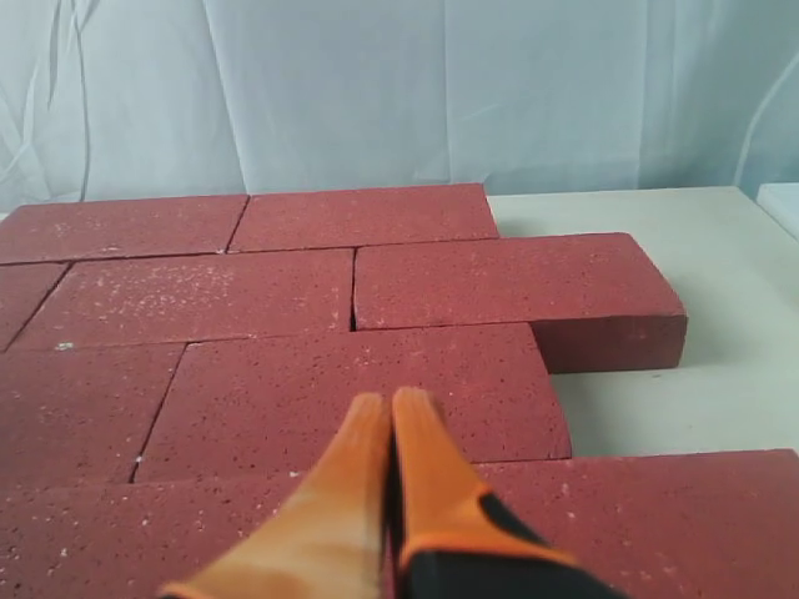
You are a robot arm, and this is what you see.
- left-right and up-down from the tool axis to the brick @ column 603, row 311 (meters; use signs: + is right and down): (0.149, 0.106)
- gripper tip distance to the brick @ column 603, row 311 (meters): 0.347
